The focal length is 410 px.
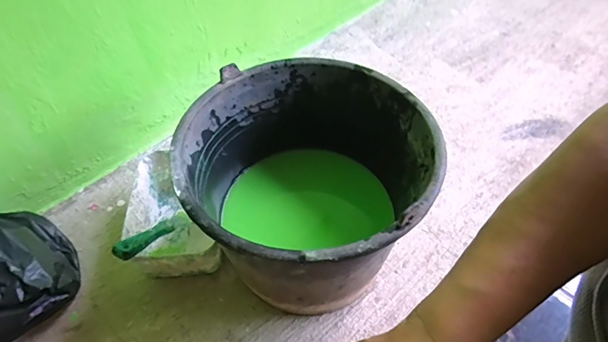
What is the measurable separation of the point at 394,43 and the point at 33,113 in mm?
835

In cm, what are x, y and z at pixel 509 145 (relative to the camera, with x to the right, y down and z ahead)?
(42.2, -5.3, 83.5)

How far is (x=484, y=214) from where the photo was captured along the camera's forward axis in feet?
2.321

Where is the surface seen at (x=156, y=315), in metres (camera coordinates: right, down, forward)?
(-0.220, 0.215, 0.605)

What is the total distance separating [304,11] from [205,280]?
2.214 feet

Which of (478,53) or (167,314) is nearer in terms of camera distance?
(167,314)

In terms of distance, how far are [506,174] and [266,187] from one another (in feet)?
1.494

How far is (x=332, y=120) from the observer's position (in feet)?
2.070

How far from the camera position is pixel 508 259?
0.274 metres

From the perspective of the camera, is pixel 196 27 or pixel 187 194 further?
pixel 196 27

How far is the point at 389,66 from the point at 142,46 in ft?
1.930

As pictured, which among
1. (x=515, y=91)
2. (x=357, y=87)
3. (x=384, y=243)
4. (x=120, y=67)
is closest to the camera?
(x=384, y=243)

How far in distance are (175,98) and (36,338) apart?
468 mm

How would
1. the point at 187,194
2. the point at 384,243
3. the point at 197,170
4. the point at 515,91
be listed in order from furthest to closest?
the point at 515,91 → the point at 197,170 → the point at 187,194 → the point at 384,243

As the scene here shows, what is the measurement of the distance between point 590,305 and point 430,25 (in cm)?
96.0

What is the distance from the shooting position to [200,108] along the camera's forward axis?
528mm

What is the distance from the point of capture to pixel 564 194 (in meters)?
0.273

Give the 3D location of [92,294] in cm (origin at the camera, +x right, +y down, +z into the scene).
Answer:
(-32.8, 19.1, 63.1)

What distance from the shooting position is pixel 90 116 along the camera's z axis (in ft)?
2.318

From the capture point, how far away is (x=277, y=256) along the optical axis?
1.241 feet

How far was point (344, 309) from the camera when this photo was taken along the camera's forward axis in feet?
1.975

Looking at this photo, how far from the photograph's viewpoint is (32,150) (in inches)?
26.26

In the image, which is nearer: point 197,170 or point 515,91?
point 197,170
